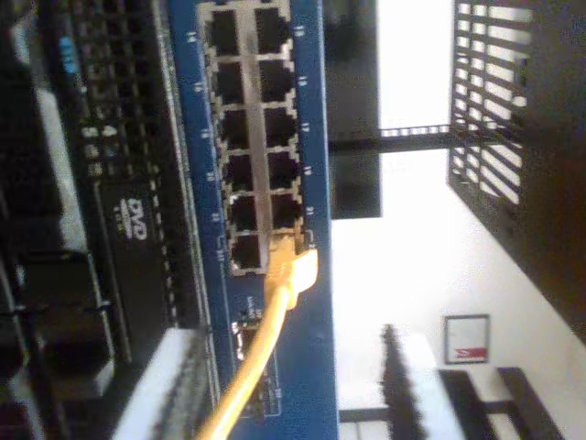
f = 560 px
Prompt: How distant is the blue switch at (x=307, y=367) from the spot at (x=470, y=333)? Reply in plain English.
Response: Measured point to point, the spot at (x=470, y=333) and the blue switch at (x=307, y=367) are 447.4 centimeters apart.

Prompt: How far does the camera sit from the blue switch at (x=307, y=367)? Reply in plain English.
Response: Measured from the camera, the blue switch at (x=307, y=367) is 20.7 centimeters away.

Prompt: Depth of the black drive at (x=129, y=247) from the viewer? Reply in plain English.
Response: Seen from the camera, the black drive at (x=129, y=247) lies at a depth of 17.4 centimeters.

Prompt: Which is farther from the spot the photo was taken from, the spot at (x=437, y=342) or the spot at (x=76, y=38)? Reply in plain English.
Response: Seen from the camera, of the spot at (x=437, y=342) and the spot at (x=76, y=38) the further one is the spot at (x=437, y=342).

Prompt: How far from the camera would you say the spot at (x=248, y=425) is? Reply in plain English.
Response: The z-distance from the camera to the spot at (x=248, y=425) is 21.5 centimeters.

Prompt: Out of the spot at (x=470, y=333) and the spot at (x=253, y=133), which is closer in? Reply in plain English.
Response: Of the spot at (x=470, y=333) and the spot at (x=253, y=133), the lower depth value goes to the spot at (x=253, y=133).

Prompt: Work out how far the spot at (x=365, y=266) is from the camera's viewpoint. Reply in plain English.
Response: The spot at (x=365, y=266) is at a depth of 389.6 centimeters.

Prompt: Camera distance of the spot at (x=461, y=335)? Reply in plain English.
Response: The distance between the lens and the spot at (x=461, y=335) is 440.5 centimeters.

